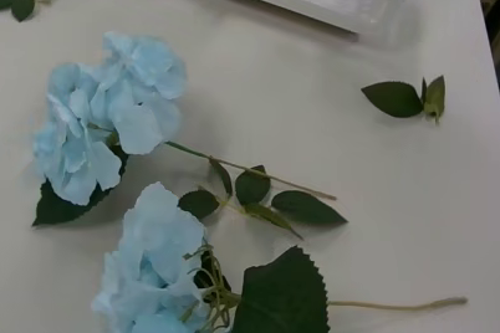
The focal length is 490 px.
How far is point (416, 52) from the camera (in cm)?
70.2
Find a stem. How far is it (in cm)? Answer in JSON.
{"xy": [324, 195], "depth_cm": 47.7}
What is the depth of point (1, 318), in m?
0.34
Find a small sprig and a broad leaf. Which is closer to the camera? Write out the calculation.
Small sprig: at (394, 100), depth ≈ 58.9 cm
Broad leaf: at (280, 317), depth ≈ 26.2 cm
Depths: 26.2 < 58.9
Closer: broad leaf
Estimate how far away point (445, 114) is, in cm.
60.8
